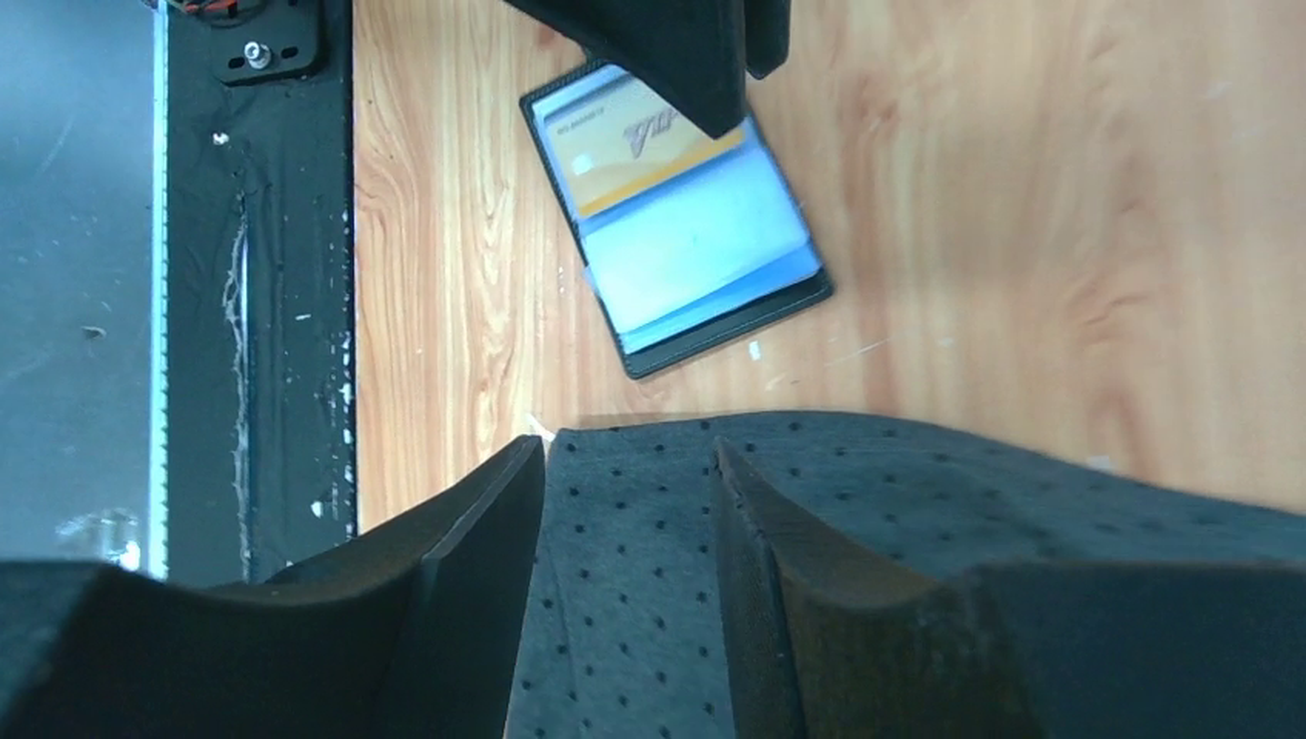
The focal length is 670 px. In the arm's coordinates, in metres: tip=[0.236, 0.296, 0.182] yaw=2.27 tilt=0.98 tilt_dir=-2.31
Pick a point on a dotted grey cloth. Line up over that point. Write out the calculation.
Dotted grey cloth: at (954, 501)
Where the gripper would land: (700, 442)
Error right in the picture ≈ 0.106 m
Error up in the picture ≈ -0.024 m
Picture right, in the arm's axes = (cos(yaw), sin(yaw)) = (cos(2.27), sin(2.27)) = (-0.644, 0.765)
Picture up, in the arm's axes = (-sin(yaw), cos(yaw)) = (-0.765, -0.644)
Move = error right × picture right + error up × picture up = 0.106 × (-0.644, 0.765) + (-0.024) × (-0.765, -0.644) = (-0.050, 0.097) m
Target = tip + move = (0.236, 0.296) + (-0.050, 0.097) = (0.186, 0.393) m
Distance to move = √((-0.050)² + 0.097²) = 0.109 m
Lined up before moving (within 0.02 m)? 0.109 ≥ 0.02, so no
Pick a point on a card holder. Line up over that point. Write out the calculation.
Card holder: at (601, 191)
Where the gripper would land: (700, 442)
Error right in the picture ≈ -0.047 m
Error up in the picture ≈ 0.118 m
Picture right, in the arm's axes = (cos(yaw), sin(yaw)) = (cos(2.27), sin(2.27)) = (-0.644, 0.765)
Picture up, in the arm's axes = (-sin(yaw), cos(yaw)) = (-0.765, -0.644)
Move = error right × picture right + error up × picture up = -0.047 × (-0.644, 0.765) + 0.118 × (-0.765, -0.644) = (-0.060, -0.112) m
Target = tip + move = (0.236, 0.296) + (-0.060, -0.112) = (0.176, 0.184) m
Distance to move = √((-0.060)² + (-0.112)²) = 0.127 m
Lined up before moving (within 0.02 m)? 0.127 ≥ 0.02, so no
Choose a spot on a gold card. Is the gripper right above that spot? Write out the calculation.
Gold card: at (622, 139)
Where the gripper would land: (700, 442)
Error right in the picture ≈ -0.037 m
Error up in the picture ≈ 0.144 m
Picture right, in the arm's axes = (cos(yaw), sin(yaw)) = (cos(2.27), sin(2.27)) = (-0.644, 0.765)
Picture up, in the arm's axes = (-sin(yaw), cos(yaw)) = (-0.765, -0.644)
Move = error right × picture right + error up × picture up = -0.037 × (-0.644, 0.765) + 0.144 × (-0.765, -0.644) = (-0.086, -0.121) m
Target = tip + move = (0.236, 0.296) + (-0.086, -0.121) = (0.150, 0.175) m
Distance to move = √((-0.086)² + (-0.121)²) = 0.148 m
Lined up (within 0.02 m)? 0.148 ≥ 0.02, so no
